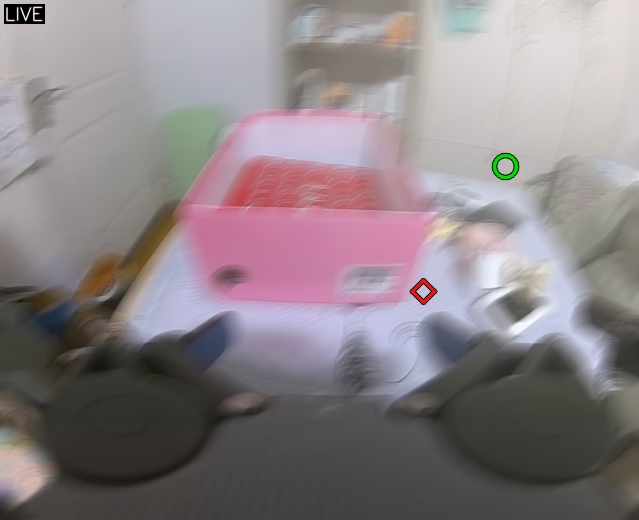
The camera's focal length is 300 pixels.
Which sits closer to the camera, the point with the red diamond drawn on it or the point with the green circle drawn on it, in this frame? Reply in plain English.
Should be the point with the red diamond drawn on it.
